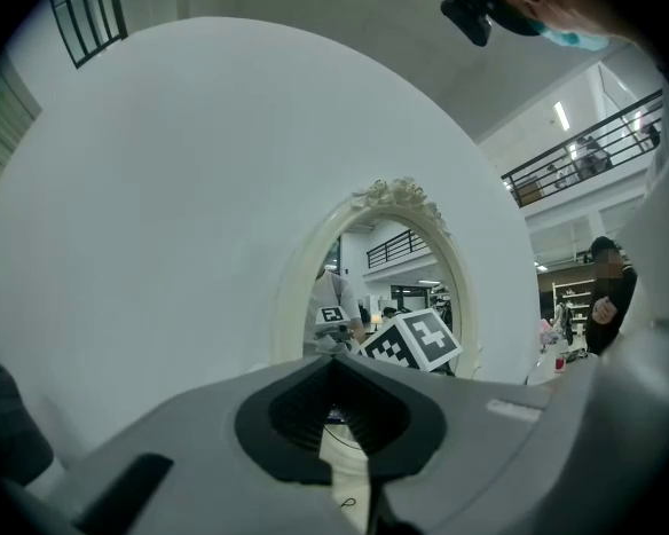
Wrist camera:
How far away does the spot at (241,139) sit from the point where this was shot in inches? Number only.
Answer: 11.1
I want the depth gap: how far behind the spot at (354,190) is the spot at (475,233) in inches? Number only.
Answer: 6.8
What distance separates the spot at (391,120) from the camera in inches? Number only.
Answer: 19.3
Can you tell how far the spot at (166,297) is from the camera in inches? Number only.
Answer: 8.0
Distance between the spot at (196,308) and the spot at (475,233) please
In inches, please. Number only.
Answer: 31.7
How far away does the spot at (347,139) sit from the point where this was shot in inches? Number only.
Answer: 15.0
